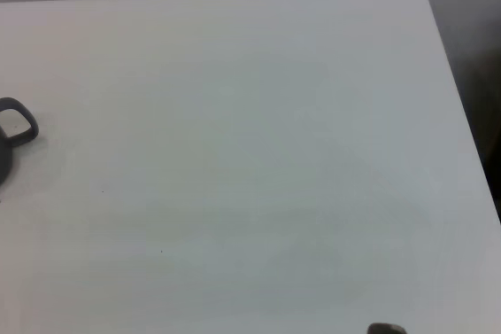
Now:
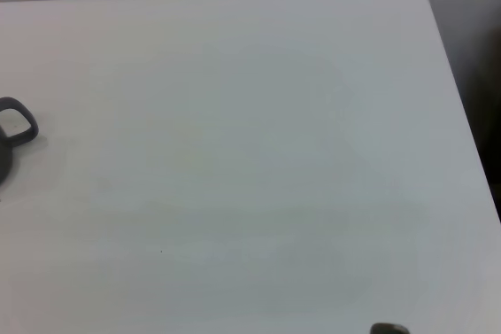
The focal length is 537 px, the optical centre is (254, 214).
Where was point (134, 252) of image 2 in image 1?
[134, 252]
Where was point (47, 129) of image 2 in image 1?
[48, 130]
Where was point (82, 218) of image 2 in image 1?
[82, 218]
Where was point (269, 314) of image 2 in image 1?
[268, 314]
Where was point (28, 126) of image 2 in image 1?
[28, 126]
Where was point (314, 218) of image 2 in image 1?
[313, 219]
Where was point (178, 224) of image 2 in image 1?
[177, 225]
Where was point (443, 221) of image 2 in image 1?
[441, 223]
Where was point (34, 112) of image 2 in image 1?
[35, 112]
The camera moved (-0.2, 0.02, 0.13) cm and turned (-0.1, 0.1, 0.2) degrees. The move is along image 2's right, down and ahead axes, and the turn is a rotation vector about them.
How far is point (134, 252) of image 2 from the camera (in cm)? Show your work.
Same point in image 1: (134, 252)
Lens distortion: small
Corrected for the turn = (134, 252) rotated by (0.1, -0.1, -0.2) degrees = (133, 251)
Shift in x = 133 - 134 = -1 px, too small to triangulate
Depth by eye: about 52.6 cm
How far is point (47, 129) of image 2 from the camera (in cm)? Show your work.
Same point in image 1: (48, 130)
Lens distortion: small
Corrected for the turn = (48, 130) rotated by (0.1, -0.1, -0.2) degrees = (47, 130)
Shift in y = 130 - 129 = 1 px, too small to triangulate
Depth by eye: about 60.7 cm
